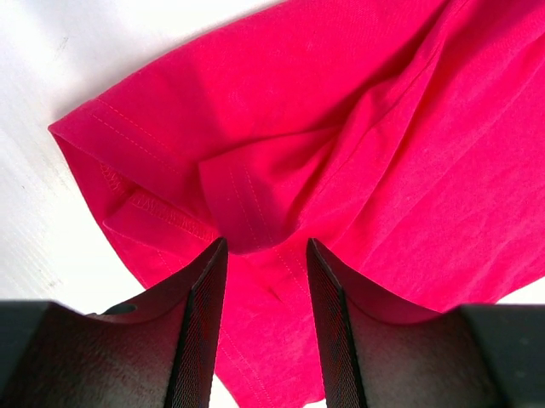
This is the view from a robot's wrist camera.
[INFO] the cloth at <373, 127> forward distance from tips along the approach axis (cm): 4.7
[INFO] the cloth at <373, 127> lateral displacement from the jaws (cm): 5.1 to the right
